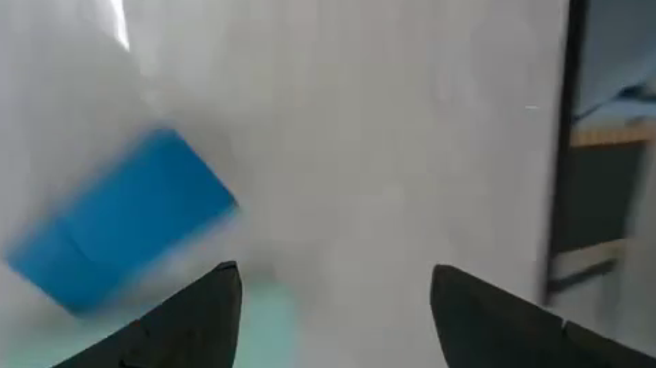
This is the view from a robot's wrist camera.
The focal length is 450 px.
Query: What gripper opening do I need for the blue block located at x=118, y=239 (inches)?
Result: The blue block located at x=118, y=239 has a width of 1.2in.
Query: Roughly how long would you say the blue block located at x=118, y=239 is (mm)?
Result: The maximum extent of the blue block located at x=118, y=239 is roughly 62mm.
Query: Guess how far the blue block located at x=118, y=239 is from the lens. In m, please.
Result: Seen from the camera, the blue block located at x=118, y=239 lies at a depth of 0.134m.
